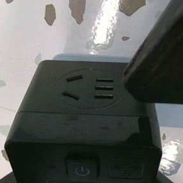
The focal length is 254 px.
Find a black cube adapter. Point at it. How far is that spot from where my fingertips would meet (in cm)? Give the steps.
Where the fingertips would meet: pixel (87, 167), depth ≈ 14.8 cm
Black cube adapter: pixel (84, 140), depth ≈ 9.1 cm
Forward = object depth - fingertip depth = 9.1 - 14.8 = -5.7 cm
Right of the fingertips ≈ 0.2 cm
Down from the fingertips ≈ -1.9 cm
Straight-line distance = √(forward² + right² + down²) = √((-5.7)² + 0.2² + (-1.9)²) = 6.0 cm
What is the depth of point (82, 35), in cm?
18.2
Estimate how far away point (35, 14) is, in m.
0.179
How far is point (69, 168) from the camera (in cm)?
9.8
